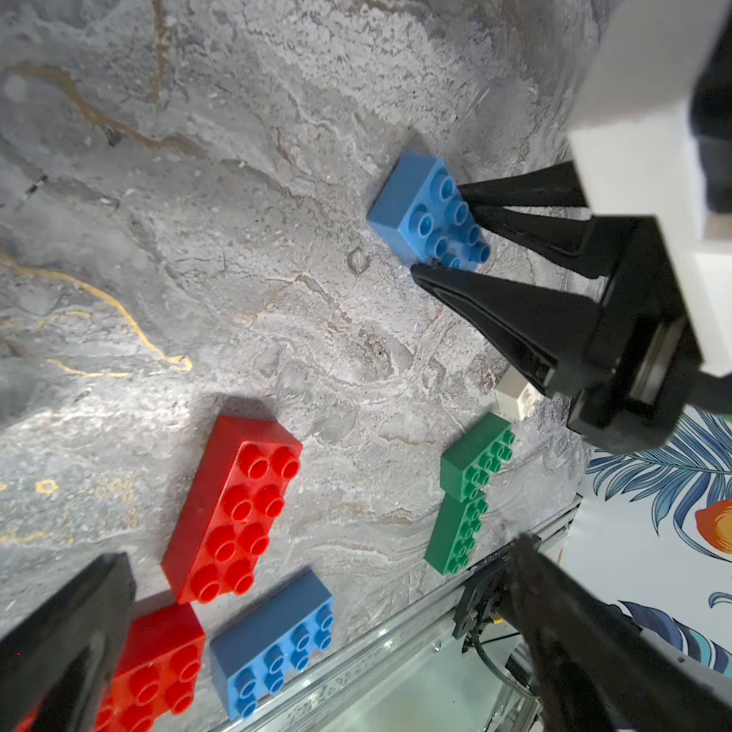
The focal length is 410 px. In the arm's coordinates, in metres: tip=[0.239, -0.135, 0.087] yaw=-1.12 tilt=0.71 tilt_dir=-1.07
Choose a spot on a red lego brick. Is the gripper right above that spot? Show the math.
Red lego brick: pixel (249, 466)
Where the gripper would land: (185, 422)
Gap right in the image ~ 0.012 m
Gap up in the image ~ -0.011 m
Image right, in the arm's axes = (cos(yaw), sin(yaw)) = (cos(-1.12), sin(-1.12)) = (0.436, -0.900)
Image up, in the arm's axes = (-sin(yaw), cos(yaw)) = (0.900, 0.436)
Move = gap right * image right + gap up * image up = 0.012 * (0.436, -0.900) + (-0.011) * (0.900, 0.436) = (-0.005, -0.016) m
Target = tip + move = (0.239, -0.135) + (-0.005, -0.016) = (0.234, -0.151) m
Length of the move = sqrt((-0.005)**2 + (-0.016)**2) = 0.017 m
Lined up (within 0.02 m)? 0.017 < 0.02, so yes
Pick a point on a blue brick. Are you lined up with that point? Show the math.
Blue brick: pixel (265, 649)
Where the gripper would land: (185, 422)
Gap right in the image ~ 0.016 m
Gap up in the image ~ -0.128 m
Image right, in the arm's axes = (cos(yaw), sin(yaw)) = (cos(-1.12), sin(-1.12)) = (0.436, -0.900)
Image up, in the arm's axes = (-sin(yaw), cos(yaw)) = (0.900, 0.436)
Move = gap right * image right + gap up * image up = 0.016 * (0.436, -0.900) + (-0.128) * (0.900, 0.436) = (-0.108, -0.070) m
Target = tip + move = (0.239, -0.135) + (-0.108, -0.070) = (0.131, -0.205) m
Length of the move = sqrt((-0.108)**2 + (-0.070)**2) = 0.129 m
Lined up (within 0.02 m)? 0.129 >= 0.02, so no
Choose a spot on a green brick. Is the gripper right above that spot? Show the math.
Green brick: pixel (476, 455)
Where the gripper would land: (185, 422)
Gap right in the image ~ 0.191 m
Gap up in the image ~ -0.105 m
Image right, in the arm's axes = (cos(yaw), sin(yaw)) = (cos(-1.12), sin(-1.12)) = (0.436, -0.900)
Image up, in the arm's axes = (-sin(yaw), cos(yaw)) = (0.900, 0.436)
Move = gap right * image right + gap up * image up = 0.191 * (0.436, -0.900) + (-0.105) * (0.900, 0.436) = (-0.011, -0.218) m
Target = tip + move = (0.239, -0.135) + (-0.011, -0.218) = (0.228, -0.353) m
Length of the move = sqrt((-0.011)**2 + (-0.218)**2) = 0.218 m
Lined up (within 0.02 m)? 0.218 >= 0.02, so no
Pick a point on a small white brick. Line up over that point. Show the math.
Small white brick: pixel (517, 398)
Where the gripper would land: (185, 422)
Gap right in the image ~ 0.235 m
Gap up in the image ~ -0.076 m (measured parallel to the ground, though from here the point appears above the landing spot)
Image right, in the arm's axes = (cos(yaw), sin(yaw)) = (cos(-1.12), sin(-1.12)) = (0.436, -0.900)
Image up, in the arm's axes = (-sin(yaw), cos(yaw)) = (0.900, 0.436)
Move = gap right * image right + gap up * image up = 0.235 * (0.436, -0.900) + (-0.076) * (0.900, 0.436) = (0.034, -0.245) m
Target = tip + move = (0.239, -0.135) + (0.034, -0.245) = (0.273, -0.380) m
Length of the move = sqrt(0.034**2 + (-0.245)**2) = 0.247 m
Lined up already (within 0.02 m)? 0.247 >= 0.02, so no
